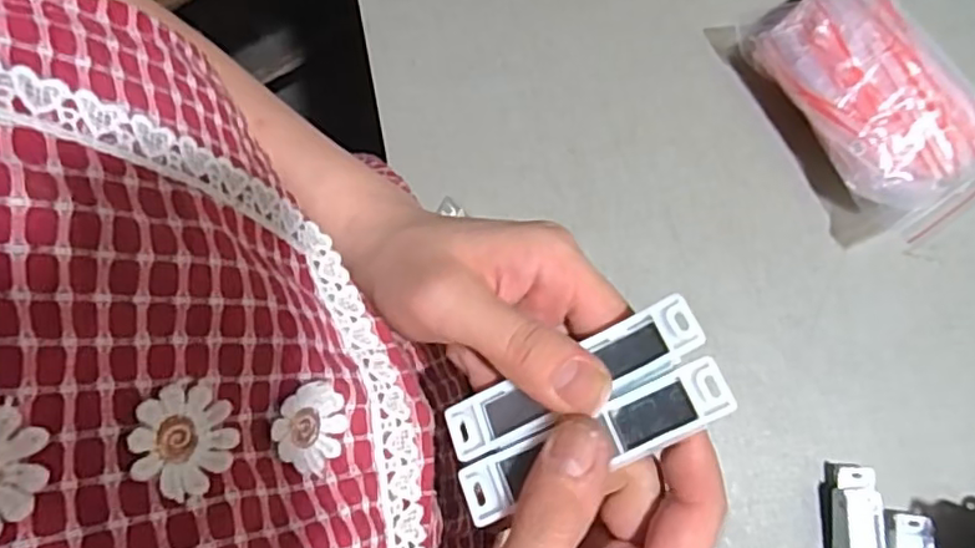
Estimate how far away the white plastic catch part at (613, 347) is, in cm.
24.6
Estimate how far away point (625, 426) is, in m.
0.232
